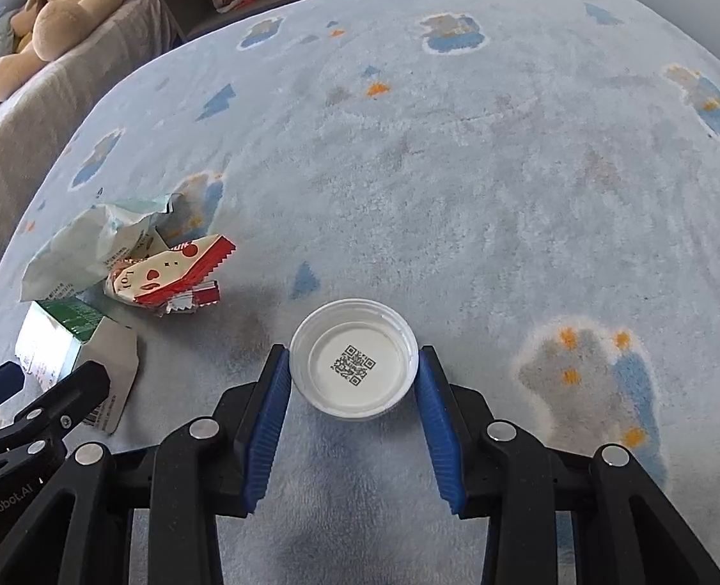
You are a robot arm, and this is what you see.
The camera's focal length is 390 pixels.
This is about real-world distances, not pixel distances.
**Question:** distance between point column 414, row 272 and point column 272, row 297?
**Answer:** around 6.1 centimetres

**Question:** Less than 9 centimetres from the camera: is that where point column 105, row 353 is?
**Answer:** no

**Question:** Guess how far point column 273, row 537 is from the lens.
**Answer:** around 11.3 centimetres

**Question:** Could you work out the distance between point column 136, row 557 and point column 508, row 213?
**Answer:** around 21.4 centimetres

